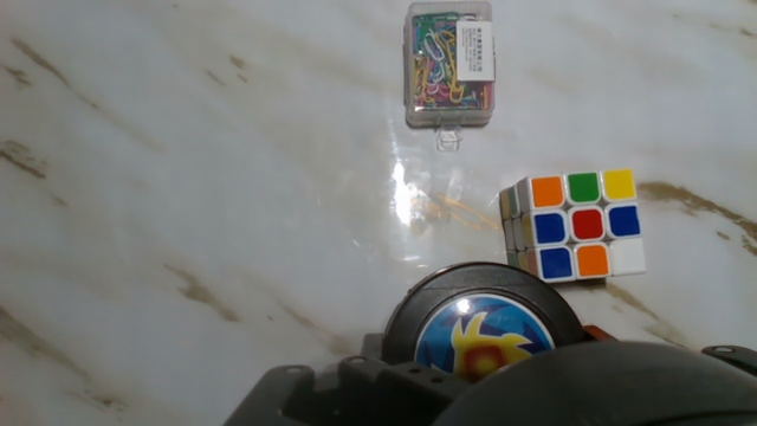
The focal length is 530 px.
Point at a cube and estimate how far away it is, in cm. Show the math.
Location: (627, 249)
Opposite edges: (625, 240), (628, 274)
Apparent span = sqrt((628 - 625)**2 + (274 - 240)**2) = 34 px
Physical span ~ 1.7 cm
Depth = focal length * physical span / apparent span = 530 * 1.7 / 34 = 26.5 cm
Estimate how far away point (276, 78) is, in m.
0.335
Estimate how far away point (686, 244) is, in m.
0.324
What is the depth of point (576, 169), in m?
0.329
